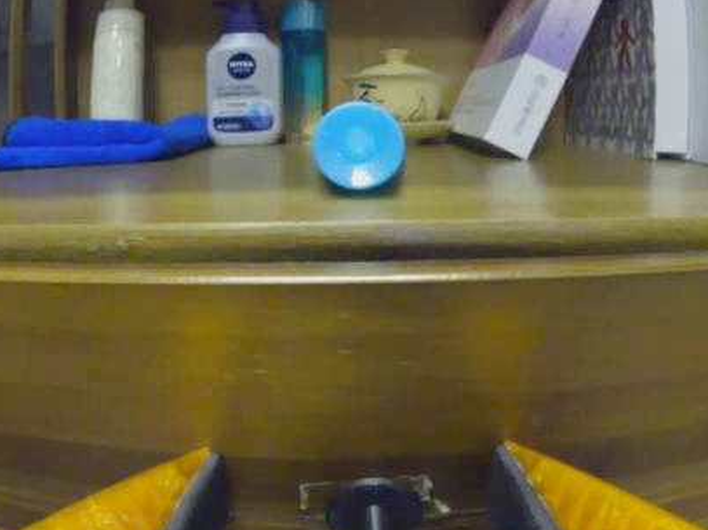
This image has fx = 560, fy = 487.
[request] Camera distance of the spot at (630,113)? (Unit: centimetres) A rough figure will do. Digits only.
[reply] 35
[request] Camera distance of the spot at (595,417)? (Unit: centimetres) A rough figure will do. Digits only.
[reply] 14
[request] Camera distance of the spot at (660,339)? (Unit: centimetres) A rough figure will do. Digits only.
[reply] 14
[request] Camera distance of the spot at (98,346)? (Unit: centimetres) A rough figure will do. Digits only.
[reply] 13
